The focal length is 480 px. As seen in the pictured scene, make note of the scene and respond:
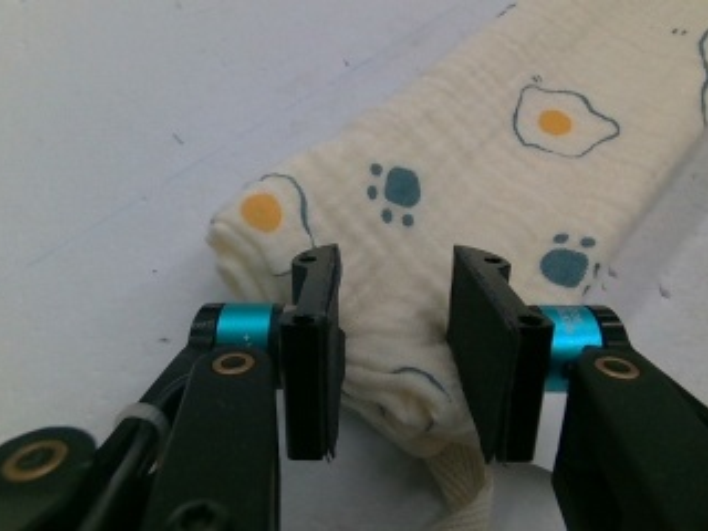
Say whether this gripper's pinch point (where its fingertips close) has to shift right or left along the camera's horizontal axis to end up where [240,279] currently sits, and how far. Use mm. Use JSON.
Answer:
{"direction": "left", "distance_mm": 32}

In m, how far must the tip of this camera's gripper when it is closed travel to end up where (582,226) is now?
0.05

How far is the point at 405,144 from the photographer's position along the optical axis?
0.12m

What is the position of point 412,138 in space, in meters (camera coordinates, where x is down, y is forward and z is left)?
(-0.032, 0.122, -0.015)

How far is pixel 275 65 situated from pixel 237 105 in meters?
0.02

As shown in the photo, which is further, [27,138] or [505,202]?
[27,138]

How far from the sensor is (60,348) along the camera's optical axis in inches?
4.40

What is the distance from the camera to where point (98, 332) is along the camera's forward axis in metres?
0.11

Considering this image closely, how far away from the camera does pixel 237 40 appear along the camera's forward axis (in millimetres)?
174

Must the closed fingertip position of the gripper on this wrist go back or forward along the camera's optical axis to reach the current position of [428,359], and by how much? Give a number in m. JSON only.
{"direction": "back", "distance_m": 0.023}

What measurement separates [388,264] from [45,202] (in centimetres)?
10.0

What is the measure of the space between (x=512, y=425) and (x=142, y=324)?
0.09 m

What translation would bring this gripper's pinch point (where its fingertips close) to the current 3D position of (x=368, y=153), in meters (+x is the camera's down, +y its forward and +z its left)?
(-0.034, 0.002, 0.005)

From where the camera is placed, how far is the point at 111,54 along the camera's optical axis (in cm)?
16.7

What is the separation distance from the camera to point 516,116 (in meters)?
0.13

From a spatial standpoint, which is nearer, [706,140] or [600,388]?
[600,388]

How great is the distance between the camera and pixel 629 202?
0.393ft

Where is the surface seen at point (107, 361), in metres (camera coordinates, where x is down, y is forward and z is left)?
(0.022, 0.111, 0.057)

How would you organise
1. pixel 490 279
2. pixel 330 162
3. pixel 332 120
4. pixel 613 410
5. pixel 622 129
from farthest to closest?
1. pixel 332 120
2. pixel 622 129
3. pixel 330 162
4. pixel 490 279
5. pixel 613 410

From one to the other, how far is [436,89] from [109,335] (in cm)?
10.7

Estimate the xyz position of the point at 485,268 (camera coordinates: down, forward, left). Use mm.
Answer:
(1, 86, -23)

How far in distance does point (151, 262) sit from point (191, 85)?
70 mm

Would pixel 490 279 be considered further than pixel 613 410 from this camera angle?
Yes

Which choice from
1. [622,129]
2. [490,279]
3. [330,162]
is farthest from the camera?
[622,129]

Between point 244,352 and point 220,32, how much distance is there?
14.9 cm

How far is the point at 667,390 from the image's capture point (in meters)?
0.06

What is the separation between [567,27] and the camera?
155mm
